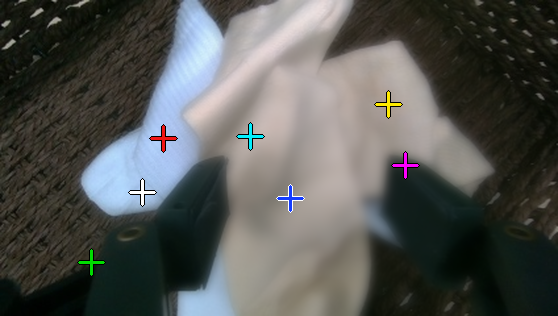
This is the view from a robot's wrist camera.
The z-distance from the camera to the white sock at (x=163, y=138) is 0.136 metres.
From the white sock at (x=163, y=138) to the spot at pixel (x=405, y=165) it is 0.107 metres.
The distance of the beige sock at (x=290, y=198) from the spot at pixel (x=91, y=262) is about 0.116 metres.
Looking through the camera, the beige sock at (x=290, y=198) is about 0.137 metres away.
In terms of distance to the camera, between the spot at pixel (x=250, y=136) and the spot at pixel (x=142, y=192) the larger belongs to the spot at pixel (x=142, y=192).
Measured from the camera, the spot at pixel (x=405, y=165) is 0.092 metres away.
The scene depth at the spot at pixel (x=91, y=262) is 0.155 metres.
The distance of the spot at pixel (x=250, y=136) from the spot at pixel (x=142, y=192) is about 0.069 metres.
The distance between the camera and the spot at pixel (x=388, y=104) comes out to 0.153 metres.
